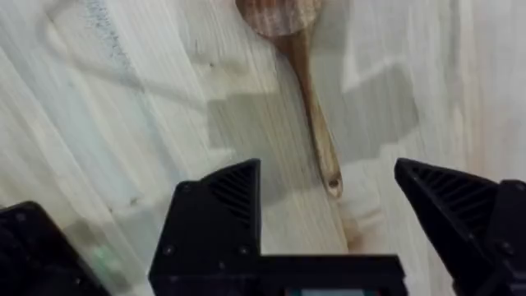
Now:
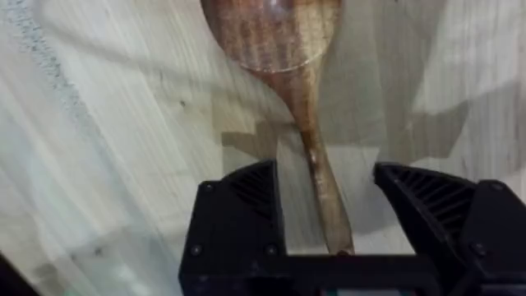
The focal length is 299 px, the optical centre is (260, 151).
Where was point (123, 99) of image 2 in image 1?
[165, 63]
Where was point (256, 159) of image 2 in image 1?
[267, 108]
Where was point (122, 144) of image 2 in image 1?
[162, 101]
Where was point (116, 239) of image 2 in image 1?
[150, 188]
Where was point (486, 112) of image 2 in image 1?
[425, 63]
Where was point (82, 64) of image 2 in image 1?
[135, 36]
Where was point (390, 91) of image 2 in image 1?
[360, 50]
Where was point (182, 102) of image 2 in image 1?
[211, 64]
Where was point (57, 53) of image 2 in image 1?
[116, 28]
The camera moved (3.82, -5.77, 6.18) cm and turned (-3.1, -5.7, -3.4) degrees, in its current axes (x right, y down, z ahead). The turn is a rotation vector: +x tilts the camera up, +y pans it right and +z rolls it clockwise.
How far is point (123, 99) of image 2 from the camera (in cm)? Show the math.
Same point in image 1: (165, 63)
Lens distortion: small
Without the rotation = (165, 63) rotated by (3.1, 5.7, 3.4) degrees = (201, 43)
Disparity in x = 201 - 123 = 78 px
Pixels from centre = 201 - 260 = -59 px
Depth = (focal length · move right - pixels from centre · move ahead) / disparity = (299 · 3.82 - (-59) · 6.18) / 78 = (1142.18 - (-364.62)) / 78 = 1506.8 / 78 = 19.3 cm
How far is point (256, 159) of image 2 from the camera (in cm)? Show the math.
Same point in image 1: (267, 108)
Lens distortion: small
Without the rotation = (267, 108) rotated by (3.1, 5.7, 3.4) degrees = (300, 92)
Disparity in y = 92 - 159 = -67 px
Pixels from centre = 92 - 151 = -59 px
Depth = (focal length · move down - pixels from centre · move ahead) / disparity = (299 · (-5.77) - (-59) · 6.18) / (-67) = (-1725.23 - (-364.62)) / (-67) = -1360.61 / (-67) = 20.3 cm
